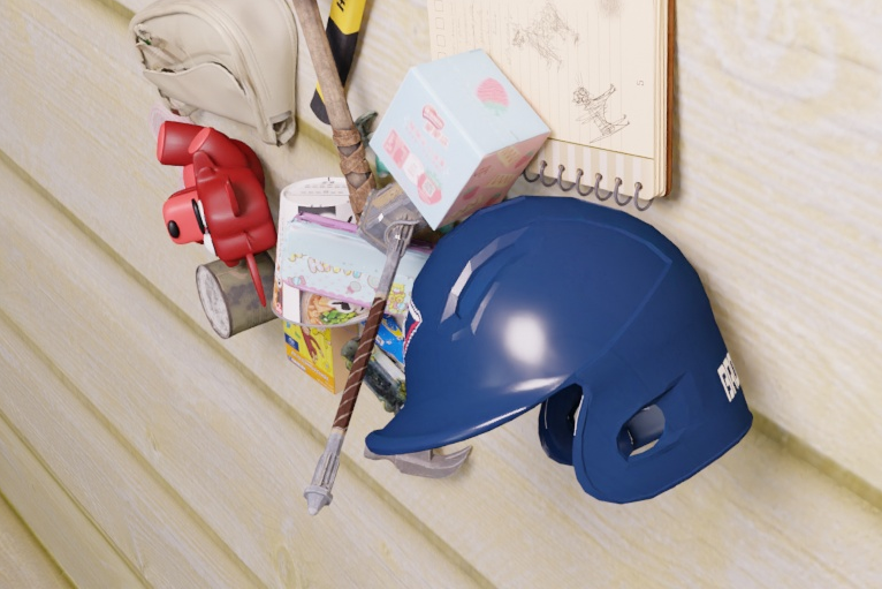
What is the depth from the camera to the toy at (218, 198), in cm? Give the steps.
Opposite edges: (165, 121), (265, 305)
True span across the view ≈ 22.3 cm
Apparent span = √((265 - 165)² + (305 - 121)²) = 209 px
Focal length ≈ 1060 px
Depth = focal length × true span / apparent span = 1060 × 22.3 / 209 = 113.1 cm
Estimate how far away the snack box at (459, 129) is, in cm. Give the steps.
Opposite edges: (405, 74), (506, 194)
True span across the view ≈ 12.1 cm
Apparent span = √((506 - 405)² + (194 - 74)²) = 157 px
Depth = focal length × true span / apparent span = 1060 × 12.1 / 157 = 81.7 cm
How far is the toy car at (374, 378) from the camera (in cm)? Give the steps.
Opposite edges: (347, 342), (404, 404)
True span across the view ≈ 9.3 cm
Apparent span = √((404 - 347)² + (404 - 342)²) = 84 px
Depth = focal length × true span / apparent span = 1060 × 9.3 / 84 = 117.4 cm
